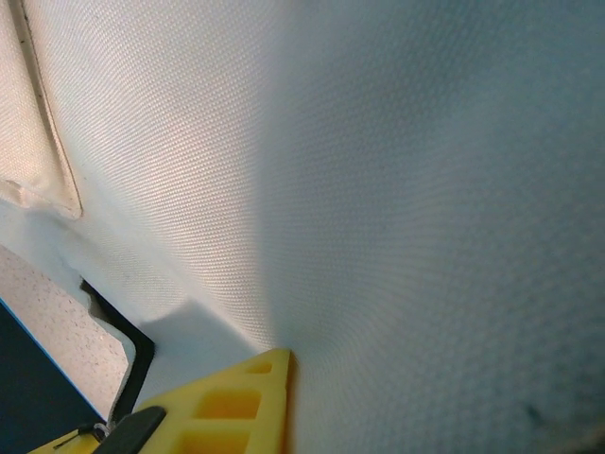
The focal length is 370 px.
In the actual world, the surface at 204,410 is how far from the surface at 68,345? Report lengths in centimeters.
41
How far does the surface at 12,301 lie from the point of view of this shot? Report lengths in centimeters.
43
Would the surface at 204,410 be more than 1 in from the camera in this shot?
yes
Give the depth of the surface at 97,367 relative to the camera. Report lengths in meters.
0.37
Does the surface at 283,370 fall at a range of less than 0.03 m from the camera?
no
